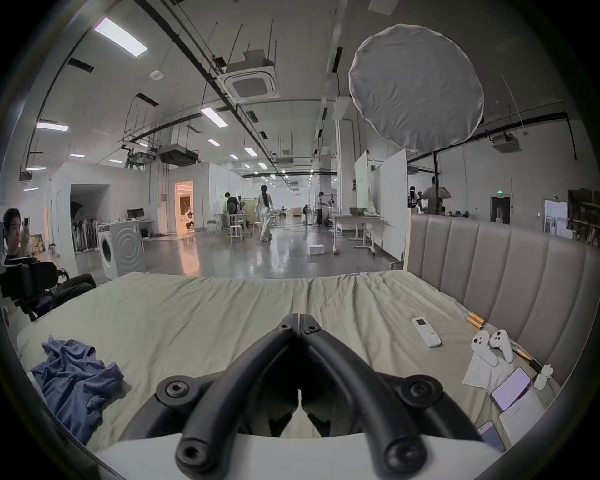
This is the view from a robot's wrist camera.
the spot at (338,244) camera distance: 4.2 m
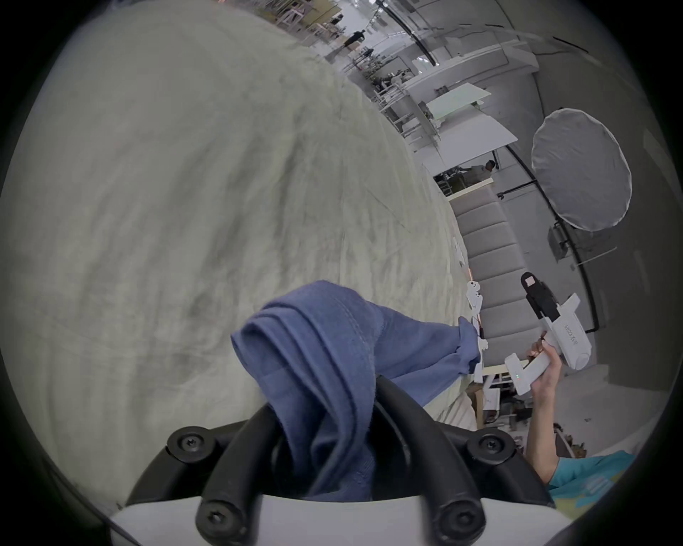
the spot at (400,196) camera distance: 0.5 m
